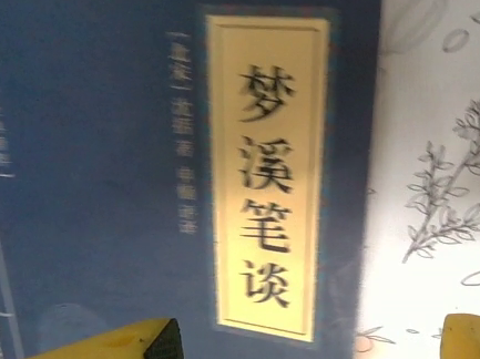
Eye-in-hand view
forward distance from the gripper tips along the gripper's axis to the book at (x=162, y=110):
4.5 cm
